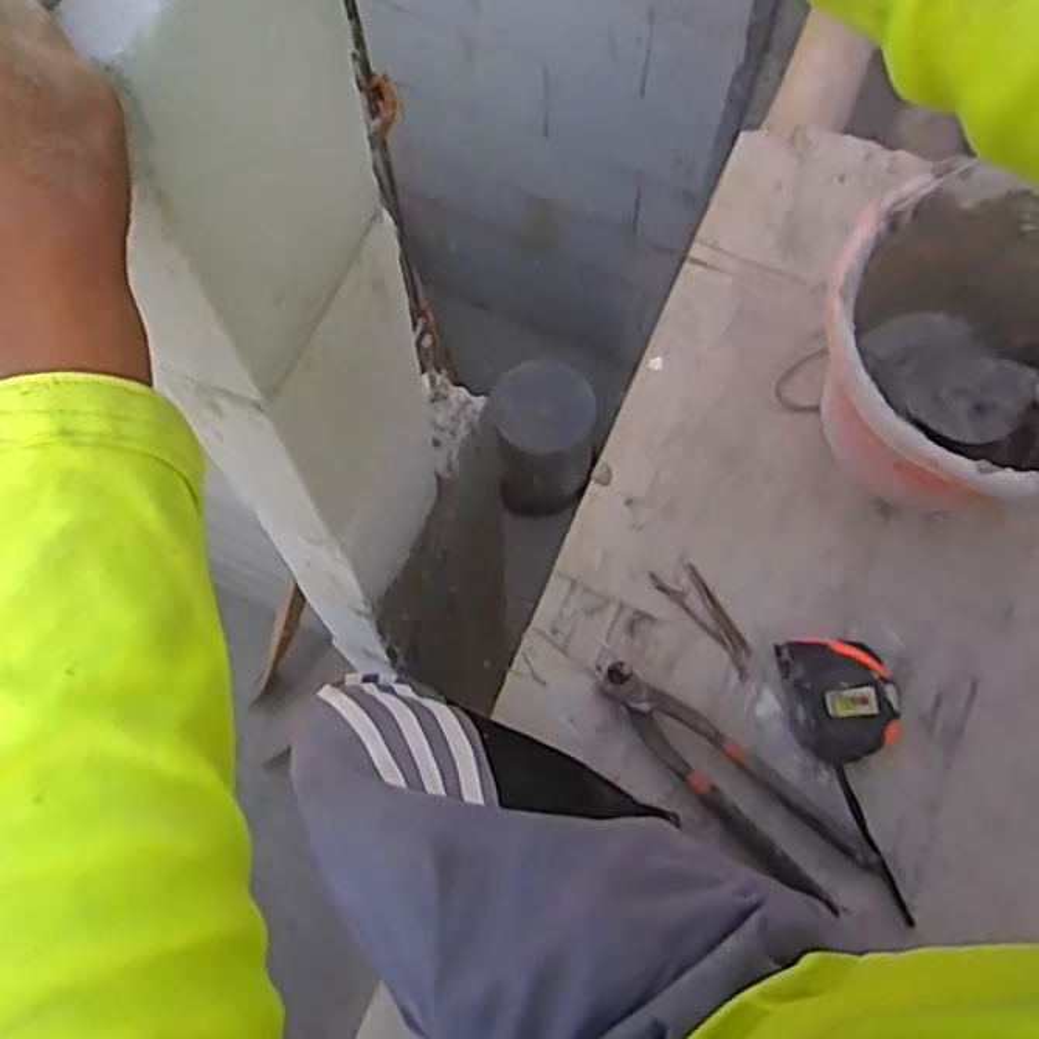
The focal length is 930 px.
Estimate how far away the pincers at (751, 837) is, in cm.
64.8
